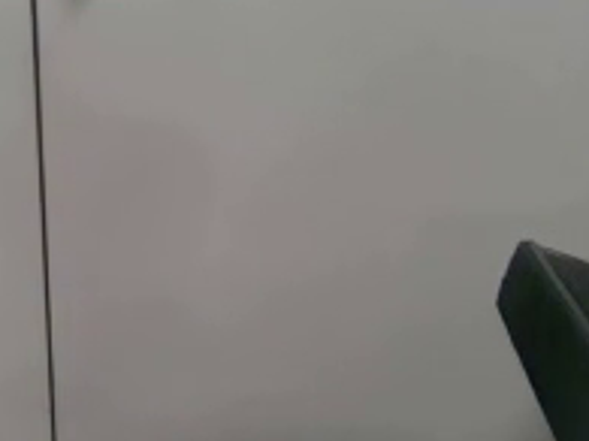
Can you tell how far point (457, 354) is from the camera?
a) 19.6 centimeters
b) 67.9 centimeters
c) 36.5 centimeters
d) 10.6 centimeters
b) 67.9 centimeters

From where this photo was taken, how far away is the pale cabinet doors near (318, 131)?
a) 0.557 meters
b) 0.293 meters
a) 0.557 meters

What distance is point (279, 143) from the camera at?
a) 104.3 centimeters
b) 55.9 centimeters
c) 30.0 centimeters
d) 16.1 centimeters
b) 55.9 centimeters

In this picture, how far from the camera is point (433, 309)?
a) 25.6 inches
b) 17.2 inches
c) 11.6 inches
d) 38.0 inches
a) 25.6 inches

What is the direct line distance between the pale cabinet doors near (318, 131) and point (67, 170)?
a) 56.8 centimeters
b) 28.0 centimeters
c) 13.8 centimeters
c) 13.8 centimeters

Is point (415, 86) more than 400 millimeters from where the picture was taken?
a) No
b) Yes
b) Yes

